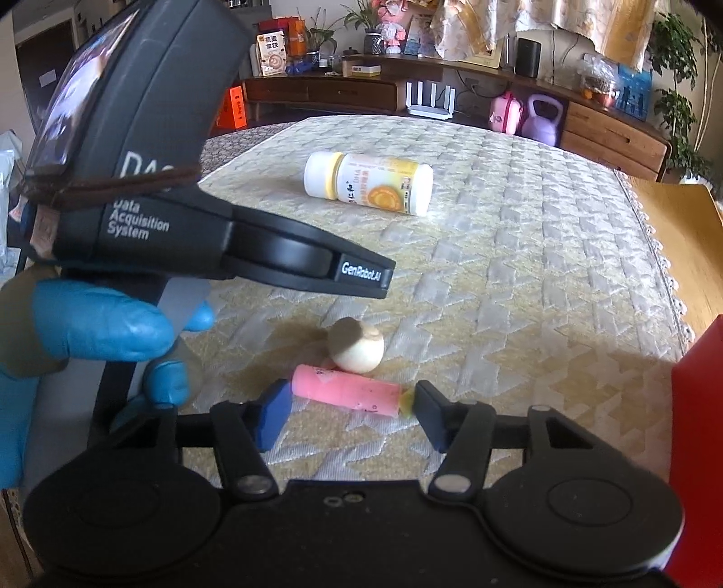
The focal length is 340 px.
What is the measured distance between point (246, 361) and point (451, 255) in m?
0.162

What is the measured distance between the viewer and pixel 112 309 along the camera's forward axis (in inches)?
2.94

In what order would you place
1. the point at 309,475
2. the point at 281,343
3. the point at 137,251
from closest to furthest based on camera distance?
the point at 137,251 < the point at 309,475 < the point at 281,343

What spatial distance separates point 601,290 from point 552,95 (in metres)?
1.457

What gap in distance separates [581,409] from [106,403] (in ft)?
0.738

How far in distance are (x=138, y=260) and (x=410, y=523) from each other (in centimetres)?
7.9

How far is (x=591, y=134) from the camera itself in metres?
1.040

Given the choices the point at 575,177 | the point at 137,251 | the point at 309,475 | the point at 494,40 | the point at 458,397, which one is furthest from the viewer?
the point at 494,40

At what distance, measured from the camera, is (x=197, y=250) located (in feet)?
0.266

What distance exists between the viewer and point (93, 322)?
0.070 metres

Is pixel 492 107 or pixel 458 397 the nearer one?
pixel 458 397

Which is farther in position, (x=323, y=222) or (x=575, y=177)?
(x=575, y=177)

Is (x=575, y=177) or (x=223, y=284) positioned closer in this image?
(x=223, y=284)

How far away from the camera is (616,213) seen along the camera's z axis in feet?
0.979

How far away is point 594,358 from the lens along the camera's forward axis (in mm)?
174

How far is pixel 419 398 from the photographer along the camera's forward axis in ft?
0.391

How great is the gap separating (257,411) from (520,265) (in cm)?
21.8

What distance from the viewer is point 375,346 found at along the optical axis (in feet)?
0.530

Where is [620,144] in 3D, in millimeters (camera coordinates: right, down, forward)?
(1136, -705, 973)

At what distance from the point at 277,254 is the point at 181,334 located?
0.140m

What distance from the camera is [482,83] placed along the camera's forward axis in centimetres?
140.6

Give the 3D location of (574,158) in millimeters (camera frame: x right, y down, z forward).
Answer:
(343, -234, 407)

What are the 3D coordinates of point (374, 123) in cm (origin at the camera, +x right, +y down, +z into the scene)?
(2.9, -28.2, 45.7)
